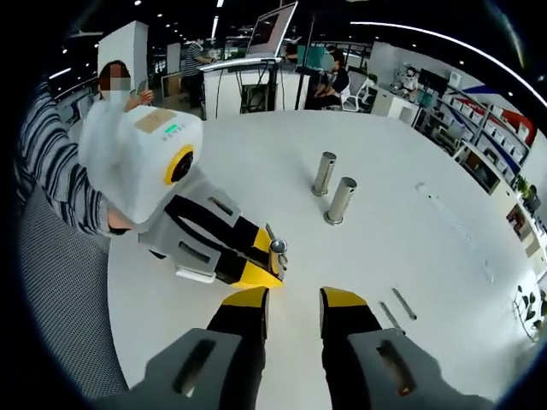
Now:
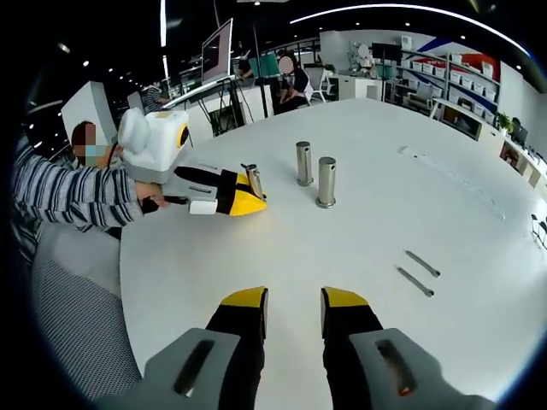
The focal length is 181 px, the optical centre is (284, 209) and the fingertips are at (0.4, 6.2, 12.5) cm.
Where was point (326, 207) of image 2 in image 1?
[333, 224]
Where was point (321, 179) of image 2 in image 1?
[337, 197]
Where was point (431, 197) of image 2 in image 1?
[431, 243]
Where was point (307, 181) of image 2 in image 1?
[321, 191]
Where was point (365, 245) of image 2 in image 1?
[358, 272]
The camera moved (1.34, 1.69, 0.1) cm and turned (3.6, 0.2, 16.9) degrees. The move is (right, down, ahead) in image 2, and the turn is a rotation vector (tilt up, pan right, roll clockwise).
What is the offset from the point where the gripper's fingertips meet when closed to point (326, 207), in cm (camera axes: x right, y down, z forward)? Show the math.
Same point in image 1: (333, 224)
Lens distortion: small
Without the rotation = (333, 224) rotated by (-3.6, -0.2, -16.9) degrees = (336, 220)
Shift in y = 220 - 207 = 13 px
Pixels from centre = 220 - 209 = 11 px
Depth = (focal length × move down - pixels from centre × move ahead) / shift = (181 × 1.69 - 11 × 0.1) / 13 = (305.89 - 1.1) / 13 = 304.79 / 13 = 23.4 cm
Right of the camera ≈ 5.6 cm
Down from the camera ≈ -0.1 cm
From the fingertips = (right, down, depth) - fingertips = (5.6, -0.1, 23.4) - (0.4, 6.2, 12.5) = (5.2, -6.3, 10.9) cm
Between the fingers? no
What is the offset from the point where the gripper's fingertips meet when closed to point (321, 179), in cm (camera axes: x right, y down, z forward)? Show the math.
Same point in image 1: (337, 197)
Lens distortion: small
Without the rotation = (337, 197) rotated by (-3.6, -0.2, -16.9) degrees = (332, 194)
Shift in y = 194 - 179 = 15 px
Pixels from centre = 194 - 209 = -15 px
Depth = (focal length × move down - pixels from centre × move ahead) / shift = (181 × 1.69 - (-15) × 0.1) / 15 = (305.89 - (-1.5)) / 15 = 307.39 / 15 = 20.5 cm
Right of the camera = (x - centre x) × depth / focal length = (321 - 284) × 20.5 / 181 = 4.2 cm
Down from the camera = (y - centre y) × depth / focal length = (179 - 209) × 20.5 / 181 = -3.4 cm
From the fingertips = (right, down, depth) - fingertips = (4.2, -3.4, 20.5) - (0.4, 6.2, 12.5) = (3.8, -9.6, 8.0) cm
Between the fingers? no
